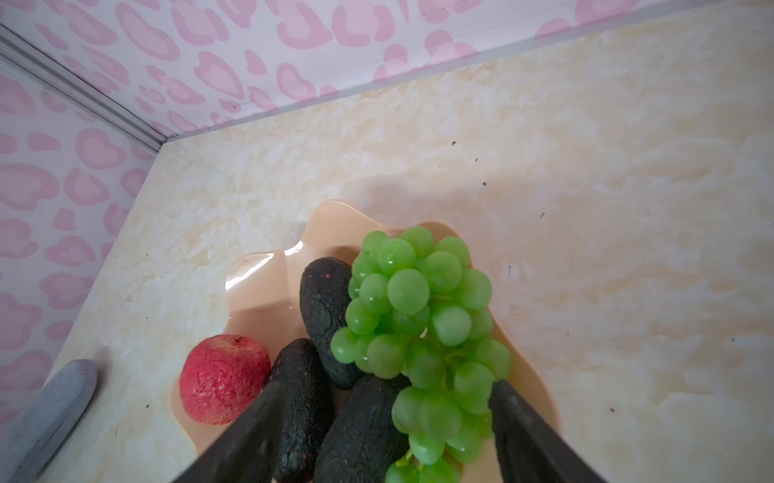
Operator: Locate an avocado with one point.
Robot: x=360, y=427
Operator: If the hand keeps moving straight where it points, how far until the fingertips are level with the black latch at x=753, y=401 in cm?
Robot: I don't see a black latch.
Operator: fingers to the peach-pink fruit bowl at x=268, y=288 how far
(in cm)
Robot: approx 16.7 cm
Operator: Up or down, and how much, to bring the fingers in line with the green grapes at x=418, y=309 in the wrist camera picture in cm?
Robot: Moving 0.9 cm up aligns it.
